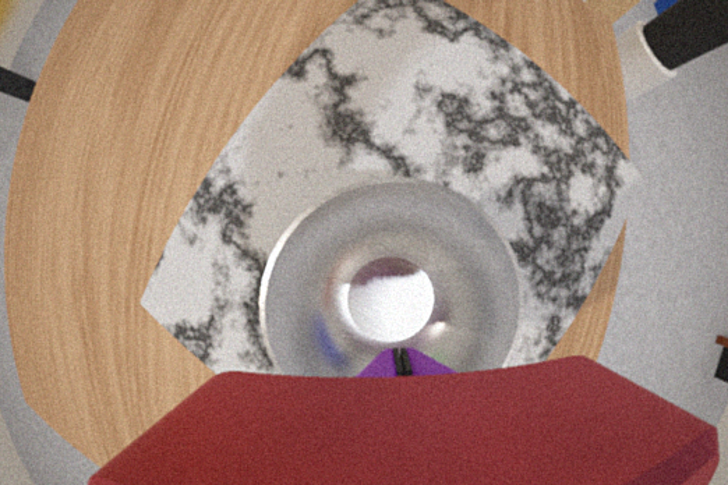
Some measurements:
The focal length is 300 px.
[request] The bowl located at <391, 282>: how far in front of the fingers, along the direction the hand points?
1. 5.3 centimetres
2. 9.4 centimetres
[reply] 2
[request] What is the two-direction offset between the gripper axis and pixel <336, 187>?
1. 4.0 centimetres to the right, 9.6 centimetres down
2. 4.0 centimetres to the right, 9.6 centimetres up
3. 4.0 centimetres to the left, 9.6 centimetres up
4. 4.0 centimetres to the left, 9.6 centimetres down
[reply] 3
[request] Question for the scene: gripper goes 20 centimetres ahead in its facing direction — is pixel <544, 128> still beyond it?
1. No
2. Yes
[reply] 1
